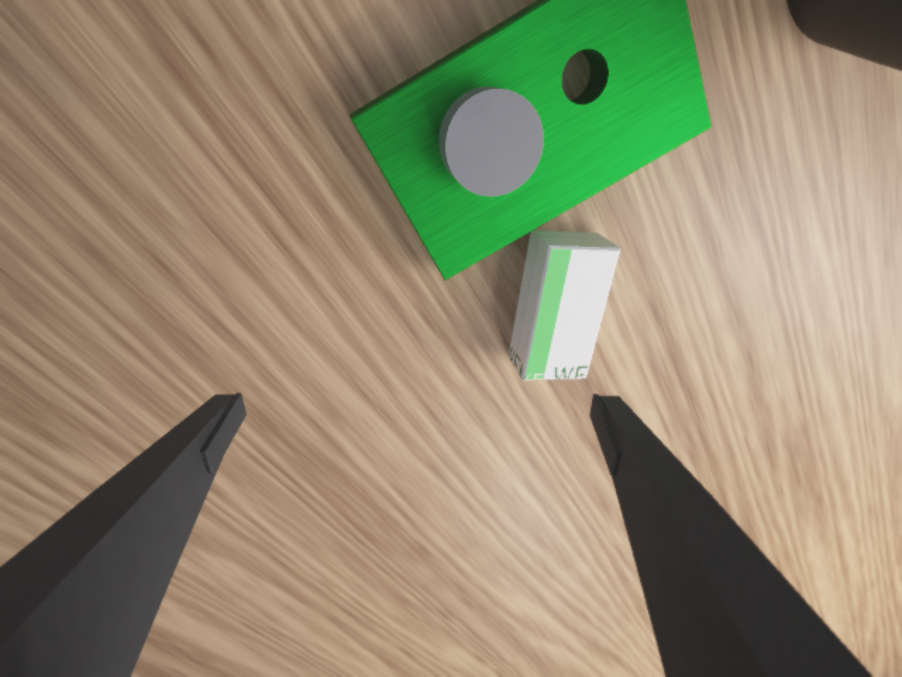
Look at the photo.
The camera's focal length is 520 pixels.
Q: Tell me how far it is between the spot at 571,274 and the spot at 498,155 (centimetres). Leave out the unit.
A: 4.7
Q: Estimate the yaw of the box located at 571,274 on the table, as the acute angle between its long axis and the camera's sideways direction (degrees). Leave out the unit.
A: 84
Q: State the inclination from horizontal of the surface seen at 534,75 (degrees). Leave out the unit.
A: 0
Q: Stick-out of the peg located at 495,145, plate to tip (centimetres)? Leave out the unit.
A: 0.9
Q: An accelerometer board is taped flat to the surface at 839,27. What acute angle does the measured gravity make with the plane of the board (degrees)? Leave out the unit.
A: 12
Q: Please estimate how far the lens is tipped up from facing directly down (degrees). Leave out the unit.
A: 31
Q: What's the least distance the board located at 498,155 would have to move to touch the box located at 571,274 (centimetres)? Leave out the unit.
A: 0.5
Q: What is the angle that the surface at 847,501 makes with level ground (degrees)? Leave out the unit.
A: 0
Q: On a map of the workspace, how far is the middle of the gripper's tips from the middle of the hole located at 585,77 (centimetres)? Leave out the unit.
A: 9.2
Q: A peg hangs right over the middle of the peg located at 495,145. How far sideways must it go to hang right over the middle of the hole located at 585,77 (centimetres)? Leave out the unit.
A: 3.2
